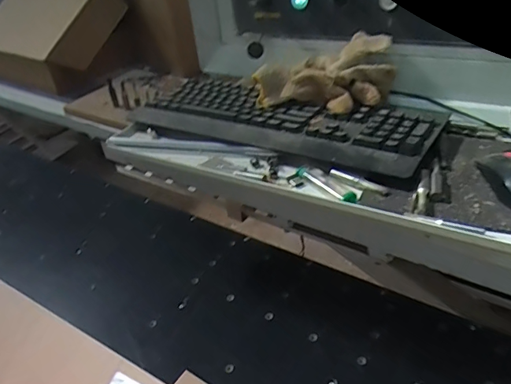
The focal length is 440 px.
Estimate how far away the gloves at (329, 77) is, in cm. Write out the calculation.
Edge pixels: (246, 84), (386, 35)
Physical span: about 20.3 cm
Span in the image = sqrt((386 - 246)^2 + (84 - 35)^2) = 148 px
Depth = focal length * physical span / span in the image = 440 * 20.3 / 148 = 60.4 cm
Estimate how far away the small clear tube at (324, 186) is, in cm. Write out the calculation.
Edge pixels: (296, 171), (357, 201)
Physical span: about 7.7 cm
Span in the image = sqrt((357 - 296)^2 + (201 - 171)^2) = 68 px
Depth = focal length * physical span / span in the image = 440 * 7.7 / 68 = 49.8 cm
